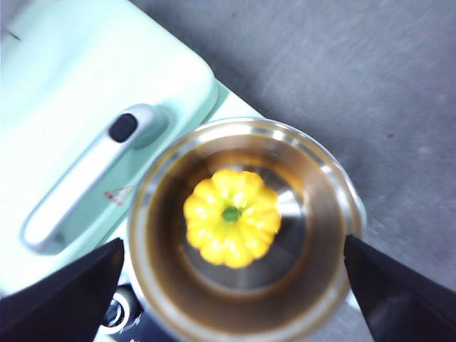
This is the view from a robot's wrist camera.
The gripper's remaining advance to be level with the pumpkin at 231,217 is 11cm.
